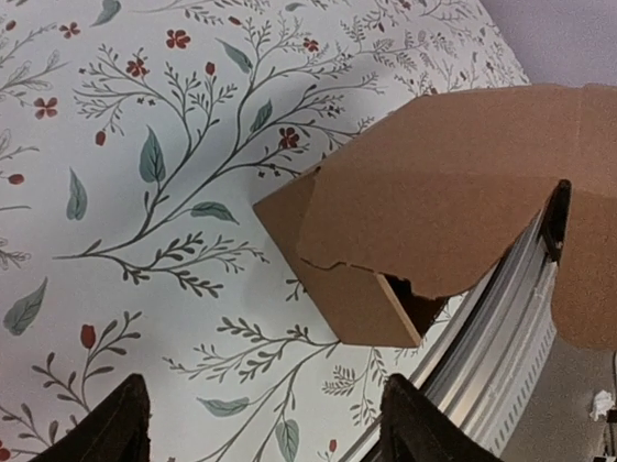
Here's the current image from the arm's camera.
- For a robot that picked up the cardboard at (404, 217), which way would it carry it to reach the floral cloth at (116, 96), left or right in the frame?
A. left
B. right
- A
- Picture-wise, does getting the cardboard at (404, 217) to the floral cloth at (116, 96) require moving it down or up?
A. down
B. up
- B
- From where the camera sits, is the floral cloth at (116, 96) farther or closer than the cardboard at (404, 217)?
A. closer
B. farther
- B
